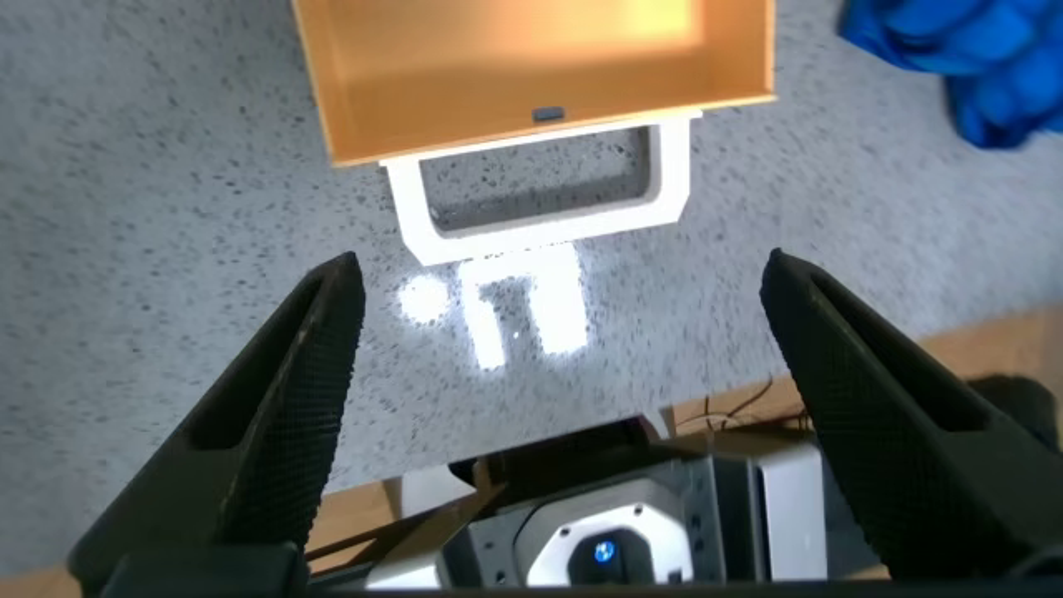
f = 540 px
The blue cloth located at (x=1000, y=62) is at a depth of 28 centimetres.
